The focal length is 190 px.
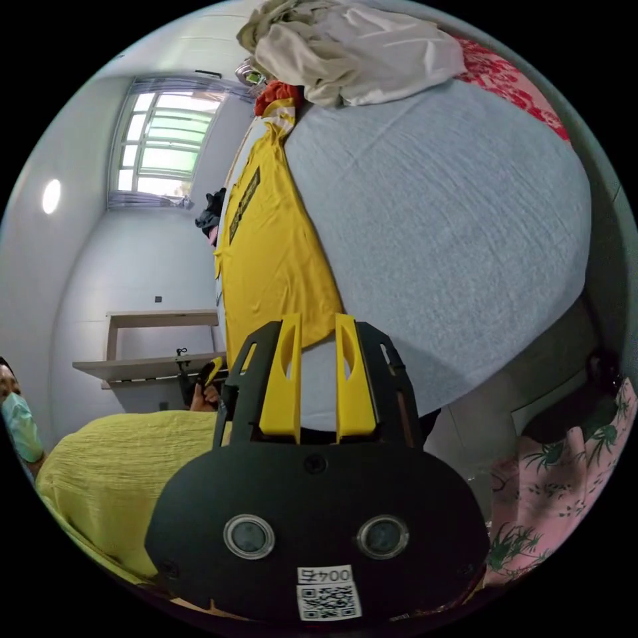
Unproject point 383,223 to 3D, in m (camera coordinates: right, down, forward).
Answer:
(0.074, -0.117, 0.189)

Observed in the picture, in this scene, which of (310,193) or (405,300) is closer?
(405,300)

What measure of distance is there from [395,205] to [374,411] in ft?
0.69

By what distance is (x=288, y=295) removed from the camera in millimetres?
341

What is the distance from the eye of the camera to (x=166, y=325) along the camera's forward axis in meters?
2.36

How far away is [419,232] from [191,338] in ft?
11.91

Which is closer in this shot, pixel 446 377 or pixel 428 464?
pixel 428 464

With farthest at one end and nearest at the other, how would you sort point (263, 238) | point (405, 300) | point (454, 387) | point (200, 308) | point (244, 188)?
point (200, 308) → point (244, 188) → point (263, 238) → point (405, 300) → point (454, 387)

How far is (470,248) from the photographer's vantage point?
0.403 feet

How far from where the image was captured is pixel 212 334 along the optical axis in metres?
3.22

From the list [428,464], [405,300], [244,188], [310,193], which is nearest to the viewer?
[428,464]

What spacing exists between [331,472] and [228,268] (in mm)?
813

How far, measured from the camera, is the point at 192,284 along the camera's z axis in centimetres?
265.4

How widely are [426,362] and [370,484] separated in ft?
0.49

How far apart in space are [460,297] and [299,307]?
238 millimetres

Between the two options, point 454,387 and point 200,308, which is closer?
point 454,387

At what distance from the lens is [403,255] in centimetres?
17.5

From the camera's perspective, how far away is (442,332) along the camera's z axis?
147 millimetres

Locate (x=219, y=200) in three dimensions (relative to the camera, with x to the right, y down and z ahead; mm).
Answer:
(-1445, -1782, 2072)

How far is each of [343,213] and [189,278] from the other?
336.9cm

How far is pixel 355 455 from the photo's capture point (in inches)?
1.83

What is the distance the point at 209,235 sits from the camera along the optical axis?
7.271 feet

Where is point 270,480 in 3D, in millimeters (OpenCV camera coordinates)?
(-14, 44, 40)
